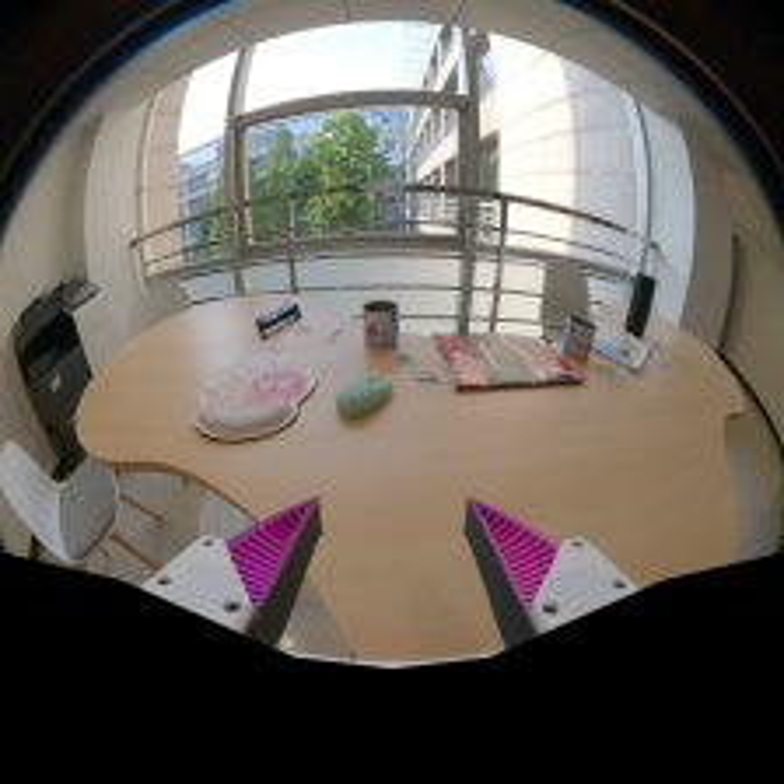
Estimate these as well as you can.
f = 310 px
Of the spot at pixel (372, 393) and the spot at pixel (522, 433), the spot at pixel (372, 393) is higher.
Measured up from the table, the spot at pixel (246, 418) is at 0.019 m.
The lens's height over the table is 0.288 m.
